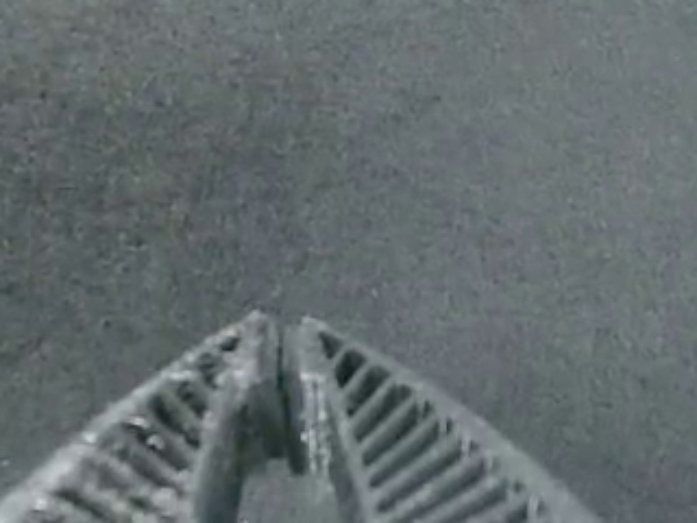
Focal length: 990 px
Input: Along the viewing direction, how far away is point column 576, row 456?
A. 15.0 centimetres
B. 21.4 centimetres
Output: B
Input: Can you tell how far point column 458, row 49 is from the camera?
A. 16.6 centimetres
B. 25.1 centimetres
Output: B
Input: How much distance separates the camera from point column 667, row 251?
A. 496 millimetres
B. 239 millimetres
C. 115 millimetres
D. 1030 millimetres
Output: B
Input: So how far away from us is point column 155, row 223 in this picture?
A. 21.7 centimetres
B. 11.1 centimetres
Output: A
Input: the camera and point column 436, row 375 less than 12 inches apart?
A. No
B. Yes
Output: B
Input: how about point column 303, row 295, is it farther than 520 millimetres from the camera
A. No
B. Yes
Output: A
